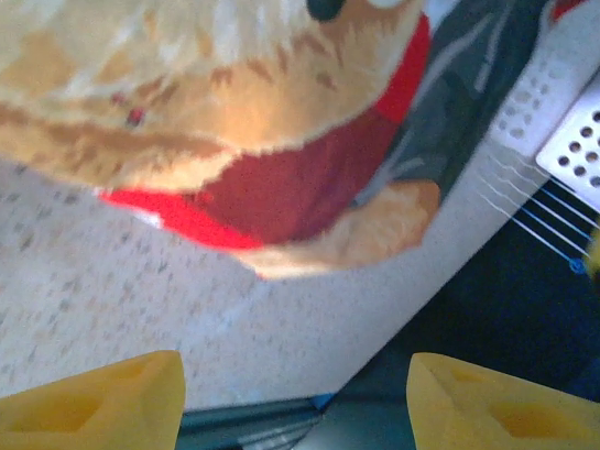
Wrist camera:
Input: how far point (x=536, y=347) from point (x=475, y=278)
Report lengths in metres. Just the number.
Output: 0.105
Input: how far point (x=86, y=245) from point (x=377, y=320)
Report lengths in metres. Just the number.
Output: 0.333
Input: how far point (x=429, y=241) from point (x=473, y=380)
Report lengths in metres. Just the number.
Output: 0.284
